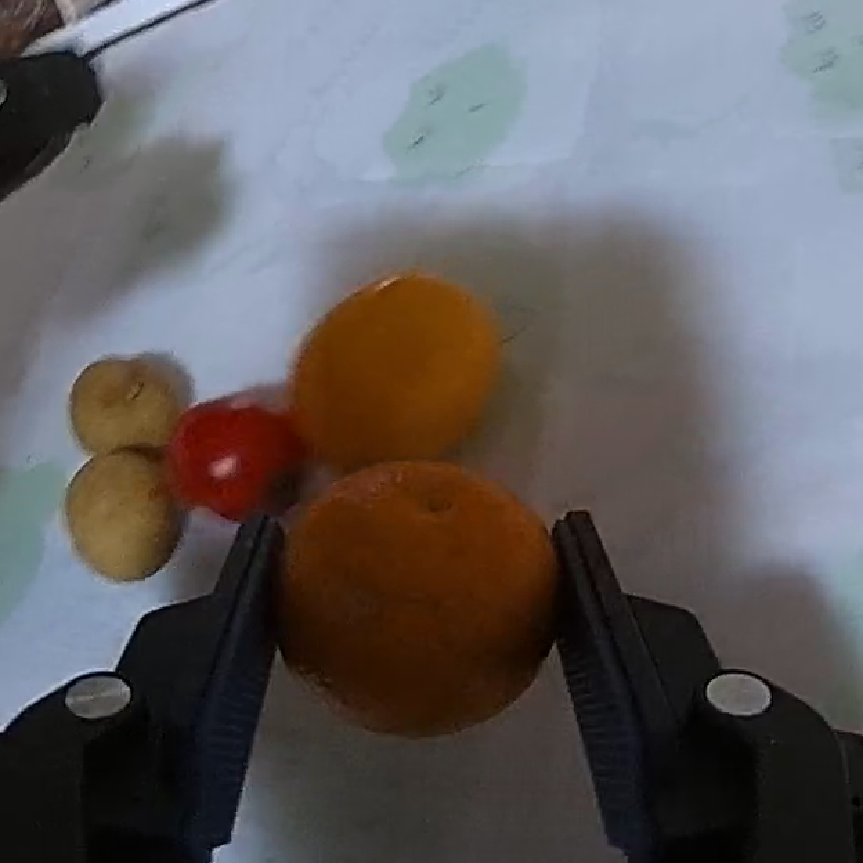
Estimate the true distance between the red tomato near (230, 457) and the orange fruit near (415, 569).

About 0.074 m apart.

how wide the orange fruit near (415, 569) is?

My estimate is 0.034 m.

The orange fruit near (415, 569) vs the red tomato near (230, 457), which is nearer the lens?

Going with the orange fruit.

